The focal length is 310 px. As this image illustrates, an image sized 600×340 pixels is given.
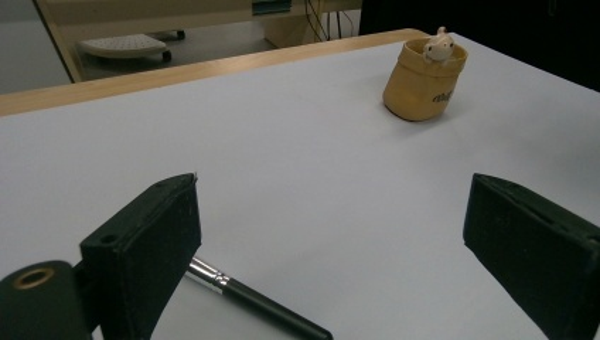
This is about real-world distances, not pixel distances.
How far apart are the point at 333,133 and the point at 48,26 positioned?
4.194 feet

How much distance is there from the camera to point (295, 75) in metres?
0.445

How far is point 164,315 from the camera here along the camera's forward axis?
7.47 inches

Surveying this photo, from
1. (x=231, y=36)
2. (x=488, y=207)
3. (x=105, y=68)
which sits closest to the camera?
(x=488, y=207)

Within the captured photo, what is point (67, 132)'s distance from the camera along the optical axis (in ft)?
1.022

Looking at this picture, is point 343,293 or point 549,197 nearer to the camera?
point 343,293

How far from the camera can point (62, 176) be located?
0.878 ft

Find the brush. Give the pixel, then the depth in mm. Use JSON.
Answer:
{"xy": [256, 301], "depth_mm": 195}

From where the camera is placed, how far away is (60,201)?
9.72 inches

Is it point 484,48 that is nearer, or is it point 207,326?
point 207,326

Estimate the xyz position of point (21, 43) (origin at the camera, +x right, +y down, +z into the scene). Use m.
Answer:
(-0.968, -0.441, 1.062)

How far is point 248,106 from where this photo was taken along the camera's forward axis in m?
0.374

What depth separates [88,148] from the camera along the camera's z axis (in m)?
0.297

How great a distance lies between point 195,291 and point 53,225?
126 millimetres

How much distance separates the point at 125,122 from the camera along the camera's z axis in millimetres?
331

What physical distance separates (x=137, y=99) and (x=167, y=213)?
346 millimetres

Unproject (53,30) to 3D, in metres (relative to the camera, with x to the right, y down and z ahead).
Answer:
(-0.890, -0.502, 1.096)

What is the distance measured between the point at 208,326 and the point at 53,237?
5.44 inches
